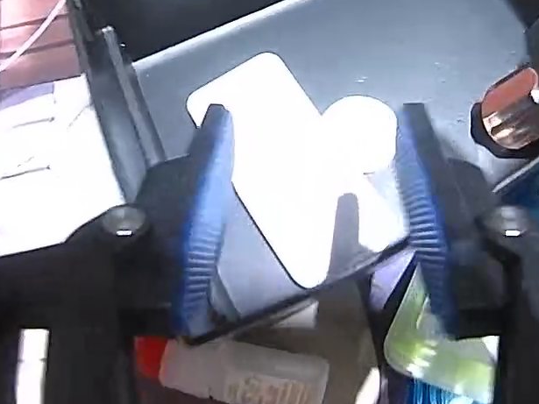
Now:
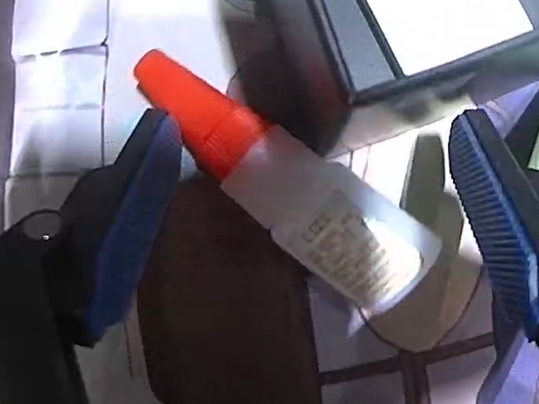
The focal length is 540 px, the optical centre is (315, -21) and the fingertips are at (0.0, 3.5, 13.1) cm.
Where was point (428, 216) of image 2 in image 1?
[336, 355]
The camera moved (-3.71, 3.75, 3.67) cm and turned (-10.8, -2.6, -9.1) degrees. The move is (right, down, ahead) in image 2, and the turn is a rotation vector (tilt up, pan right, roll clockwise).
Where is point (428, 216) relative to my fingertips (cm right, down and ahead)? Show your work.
Match in image 1: (336, 355)
Lens distortion: too large to triangulate
Depth by eye ≈ 12.9 cm
Right of the camera ≈ 2.9 cm
Down from the camera ≈ 6.2 cm
From the fingertips = (right, down, depth) - fingertips = (2.9, 6.2, 12.9) - (0.0, 3.5, 13.1) = (2.9, 2.7, -0.2) cm
Between the fingers? no
